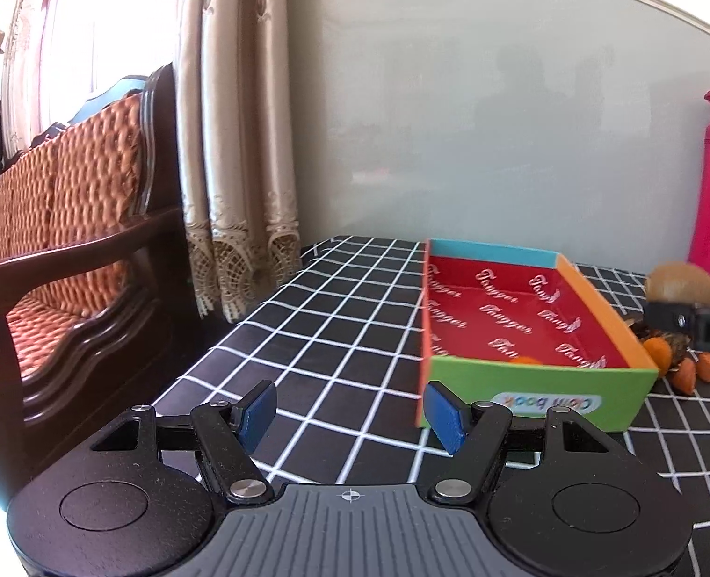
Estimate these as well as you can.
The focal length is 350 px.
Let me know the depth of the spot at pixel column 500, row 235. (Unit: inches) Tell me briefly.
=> Looking through the camera, the spot at pixel column 500, row 235 is about 22.6 inches away.
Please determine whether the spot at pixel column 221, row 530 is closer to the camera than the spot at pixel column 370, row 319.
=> yes
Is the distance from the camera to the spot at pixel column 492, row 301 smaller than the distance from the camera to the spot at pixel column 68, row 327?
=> yes
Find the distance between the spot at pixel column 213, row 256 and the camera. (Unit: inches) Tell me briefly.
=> The distance from the camera to the spot at pixel column 213, row 256 is 23.2 inches.
